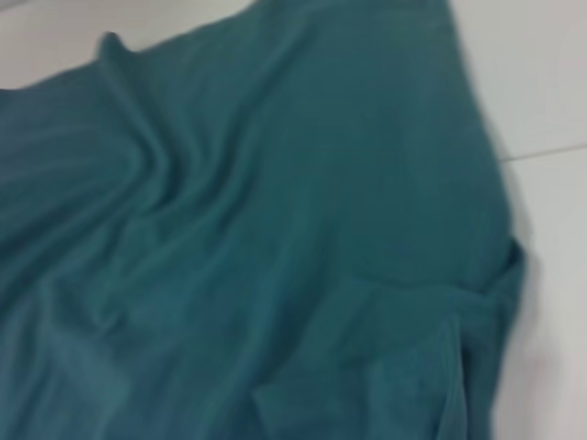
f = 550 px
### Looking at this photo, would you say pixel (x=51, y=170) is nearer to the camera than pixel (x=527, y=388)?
No.

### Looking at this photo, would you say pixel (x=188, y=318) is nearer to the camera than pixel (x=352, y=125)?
Yes.

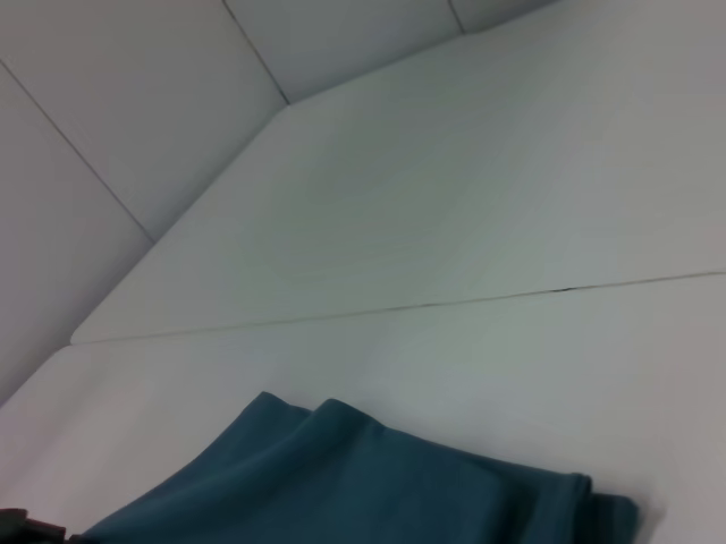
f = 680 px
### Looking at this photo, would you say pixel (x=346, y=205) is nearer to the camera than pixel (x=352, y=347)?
No.

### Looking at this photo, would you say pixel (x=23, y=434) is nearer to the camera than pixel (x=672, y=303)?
No.

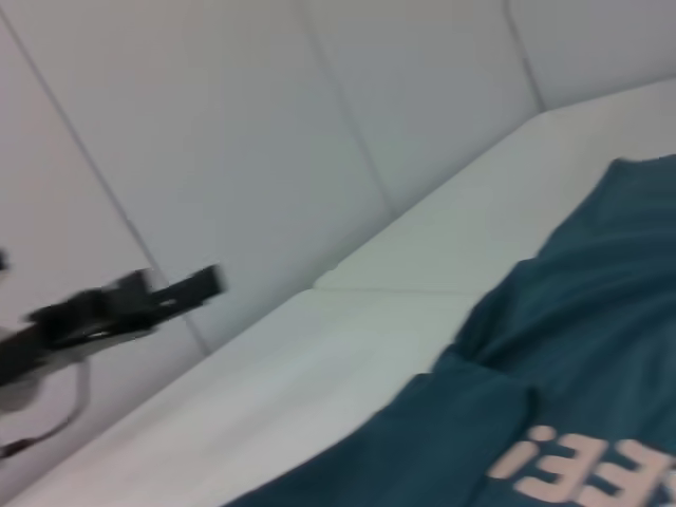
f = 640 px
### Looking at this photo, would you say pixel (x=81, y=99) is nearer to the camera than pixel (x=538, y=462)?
No.

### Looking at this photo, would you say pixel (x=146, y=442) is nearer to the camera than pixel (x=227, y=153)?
Yes.

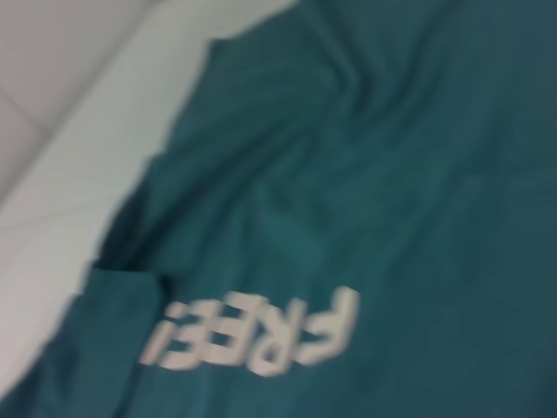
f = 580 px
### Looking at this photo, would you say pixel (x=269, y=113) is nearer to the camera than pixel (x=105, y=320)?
No.

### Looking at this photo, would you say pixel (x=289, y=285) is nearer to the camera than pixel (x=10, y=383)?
Yes.

